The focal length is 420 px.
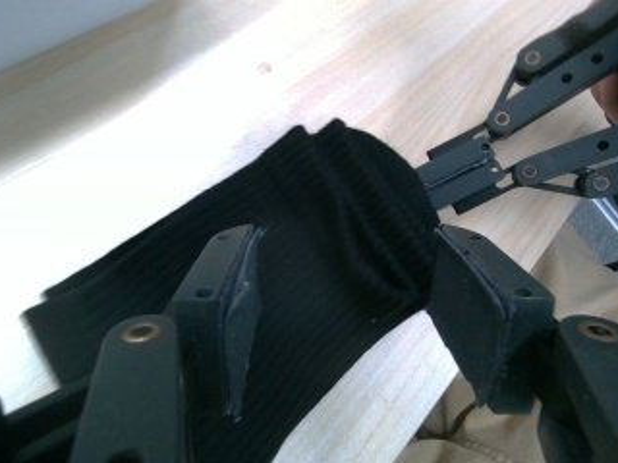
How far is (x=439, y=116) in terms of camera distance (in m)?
0.204

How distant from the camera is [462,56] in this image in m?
0.218

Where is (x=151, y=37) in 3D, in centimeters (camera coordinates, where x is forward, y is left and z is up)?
(16.0, 6.0, 7.5)

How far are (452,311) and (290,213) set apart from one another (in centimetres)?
8.2

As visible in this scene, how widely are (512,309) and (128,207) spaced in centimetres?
12.4

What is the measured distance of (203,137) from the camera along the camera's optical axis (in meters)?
0.159

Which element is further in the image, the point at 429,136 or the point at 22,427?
the point at 429,136

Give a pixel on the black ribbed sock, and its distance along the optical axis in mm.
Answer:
(302, 240), 156 mm

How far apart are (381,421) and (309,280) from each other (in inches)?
2.53

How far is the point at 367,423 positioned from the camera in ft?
0.530

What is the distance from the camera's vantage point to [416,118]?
0.198 m

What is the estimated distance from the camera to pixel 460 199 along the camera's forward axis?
161 mm

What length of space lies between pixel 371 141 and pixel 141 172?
8.6cm

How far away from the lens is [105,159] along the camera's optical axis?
0.145 m

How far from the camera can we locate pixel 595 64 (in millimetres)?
146

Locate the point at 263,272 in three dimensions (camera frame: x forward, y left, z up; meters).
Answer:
(0.142, 0.015, -0.014)

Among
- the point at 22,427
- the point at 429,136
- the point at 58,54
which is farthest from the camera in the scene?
the point at 429,136

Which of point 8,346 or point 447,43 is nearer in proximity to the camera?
point 8,346
